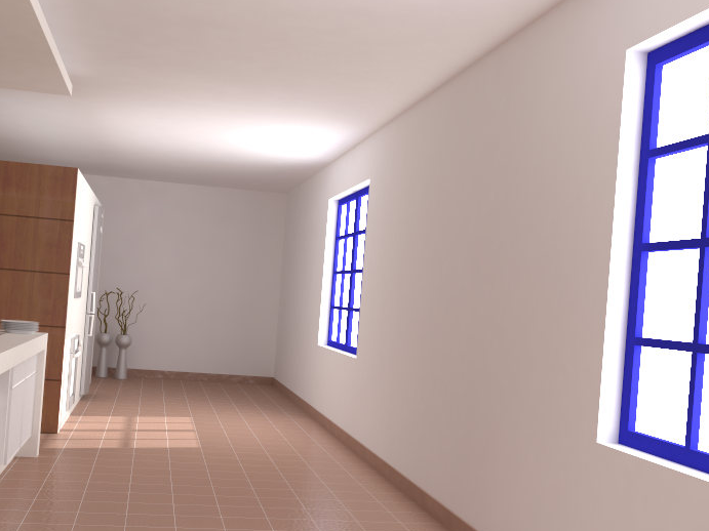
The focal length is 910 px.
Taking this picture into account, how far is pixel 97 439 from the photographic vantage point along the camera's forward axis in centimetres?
660

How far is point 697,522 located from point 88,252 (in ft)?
22.4

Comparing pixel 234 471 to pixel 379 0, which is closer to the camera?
pixel 379 0

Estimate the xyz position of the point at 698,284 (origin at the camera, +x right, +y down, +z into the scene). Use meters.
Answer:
(1.10, 0.06, 2.95)

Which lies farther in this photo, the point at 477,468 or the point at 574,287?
the point at 477,468

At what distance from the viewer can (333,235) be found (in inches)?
352

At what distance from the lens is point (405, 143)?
629cm

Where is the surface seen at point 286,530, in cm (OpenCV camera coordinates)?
(-33, 131, 444)

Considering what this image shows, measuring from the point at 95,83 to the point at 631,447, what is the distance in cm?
441

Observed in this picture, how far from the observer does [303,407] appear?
9.34m

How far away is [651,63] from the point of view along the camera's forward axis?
3.37 m

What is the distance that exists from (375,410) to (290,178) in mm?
4455

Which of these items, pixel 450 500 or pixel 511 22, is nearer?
pixel 511 22

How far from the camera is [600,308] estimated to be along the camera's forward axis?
3.38 metres

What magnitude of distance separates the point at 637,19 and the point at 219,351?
8978 mm

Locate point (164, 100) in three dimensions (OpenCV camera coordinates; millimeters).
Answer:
(-1371, -1187, 6563)

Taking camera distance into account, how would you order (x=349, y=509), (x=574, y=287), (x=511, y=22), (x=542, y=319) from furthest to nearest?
(x=349, y=509), (x=511, y=22), (x=542, y=319), (x=574, y=287)

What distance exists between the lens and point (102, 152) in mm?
9324

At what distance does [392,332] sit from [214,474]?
1.52m

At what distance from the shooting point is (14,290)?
6.65 metres

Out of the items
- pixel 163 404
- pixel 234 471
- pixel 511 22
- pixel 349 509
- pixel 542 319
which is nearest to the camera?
pixel 542 319

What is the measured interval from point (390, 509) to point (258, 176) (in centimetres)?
595

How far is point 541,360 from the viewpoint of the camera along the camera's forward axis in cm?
384
